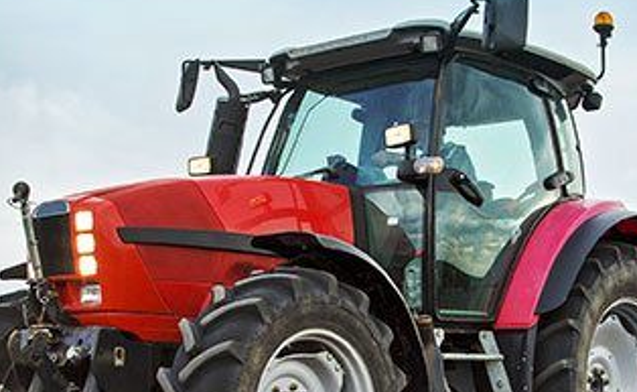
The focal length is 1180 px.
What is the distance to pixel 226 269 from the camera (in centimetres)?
596

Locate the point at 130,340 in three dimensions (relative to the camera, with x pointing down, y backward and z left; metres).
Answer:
(0.66, -5.51, 0.86)

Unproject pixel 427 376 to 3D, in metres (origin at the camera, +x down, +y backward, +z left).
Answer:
(0.92, -5.97, -0.55)

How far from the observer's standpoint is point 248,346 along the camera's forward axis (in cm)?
495

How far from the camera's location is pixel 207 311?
204 inches

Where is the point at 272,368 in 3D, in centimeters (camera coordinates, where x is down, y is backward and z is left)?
(78, -536, 21)

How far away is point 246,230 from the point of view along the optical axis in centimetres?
603

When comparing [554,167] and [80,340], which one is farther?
[554,167]

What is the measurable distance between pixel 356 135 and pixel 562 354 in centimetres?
181

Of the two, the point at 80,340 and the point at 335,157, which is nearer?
the point at 80,340

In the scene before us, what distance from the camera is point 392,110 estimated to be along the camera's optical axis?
7088 mm

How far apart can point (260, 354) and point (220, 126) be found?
2.78 meters

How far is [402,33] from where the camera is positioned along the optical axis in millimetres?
6968

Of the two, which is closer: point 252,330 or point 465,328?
point 252,330

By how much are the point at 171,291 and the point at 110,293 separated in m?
0.29

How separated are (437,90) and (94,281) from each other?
7.66 feet

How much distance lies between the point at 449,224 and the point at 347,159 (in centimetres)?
77

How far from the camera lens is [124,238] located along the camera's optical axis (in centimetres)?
574

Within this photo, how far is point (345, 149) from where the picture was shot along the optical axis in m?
7.17

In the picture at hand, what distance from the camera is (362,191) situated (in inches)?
270

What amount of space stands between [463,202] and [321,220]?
0.98m
